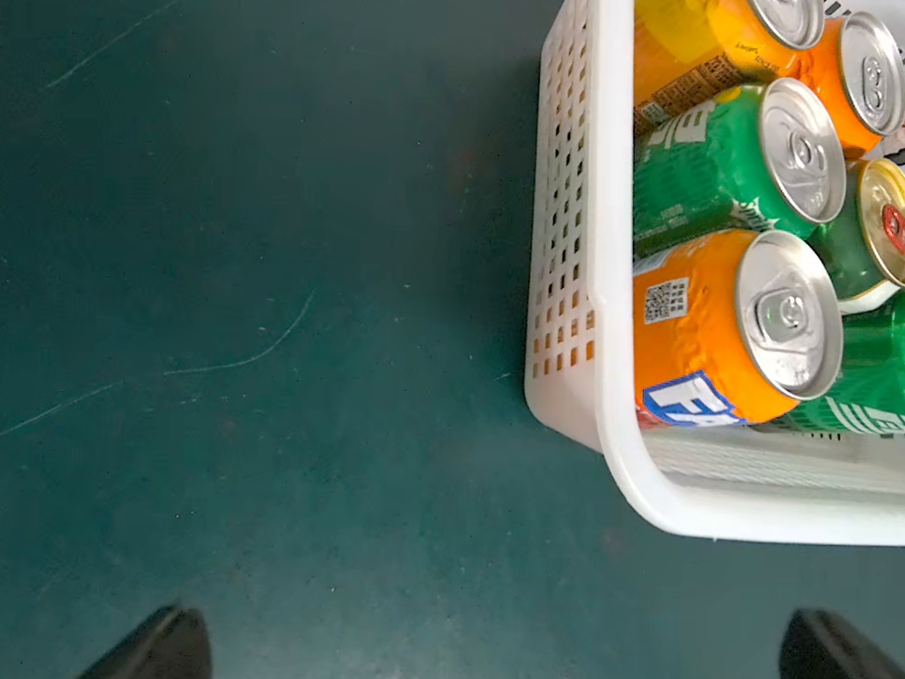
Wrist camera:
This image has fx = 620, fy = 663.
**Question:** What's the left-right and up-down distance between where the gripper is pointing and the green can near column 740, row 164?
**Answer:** right 0.088 m; up 0.028 m

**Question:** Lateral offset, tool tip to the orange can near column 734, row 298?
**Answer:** right 0.075 m

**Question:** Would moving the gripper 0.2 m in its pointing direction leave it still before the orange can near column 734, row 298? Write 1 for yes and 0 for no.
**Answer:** 0

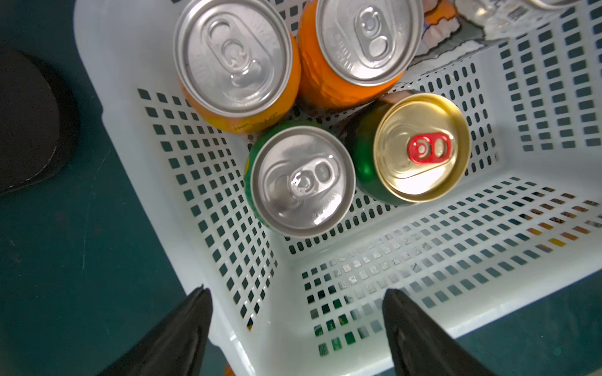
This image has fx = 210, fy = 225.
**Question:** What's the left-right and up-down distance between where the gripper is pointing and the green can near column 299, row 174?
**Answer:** right 0.001 m; up 0.043 m

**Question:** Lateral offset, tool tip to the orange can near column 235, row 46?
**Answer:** left 0.029 m

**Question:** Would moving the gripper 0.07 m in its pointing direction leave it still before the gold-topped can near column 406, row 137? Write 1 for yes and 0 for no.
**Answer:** 0

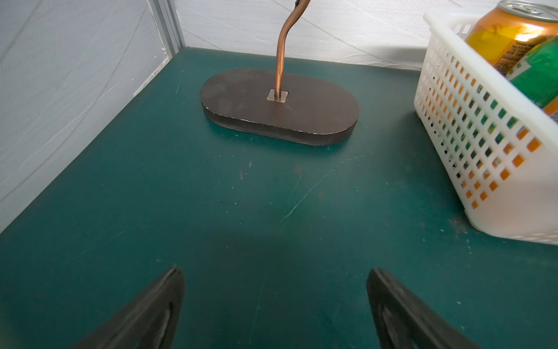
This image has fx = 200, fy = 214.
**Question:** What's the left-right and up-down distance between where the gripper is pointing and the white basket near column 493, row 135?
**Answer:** right 0.168 m; up 0.042 m

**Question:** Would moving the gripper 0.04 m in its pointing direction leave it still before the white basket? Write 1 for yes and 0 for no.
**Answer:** 1

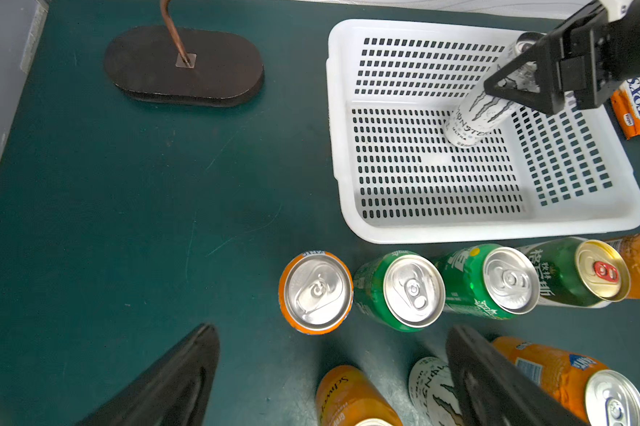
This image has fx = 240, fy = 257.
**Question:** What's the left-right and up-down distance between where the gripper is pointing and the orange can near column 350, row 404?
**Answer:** right 0.013 m; down 0.127 m

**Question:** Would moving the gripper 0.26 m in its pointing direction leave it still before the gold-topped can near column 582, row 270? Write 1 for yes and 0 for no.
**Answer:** 0

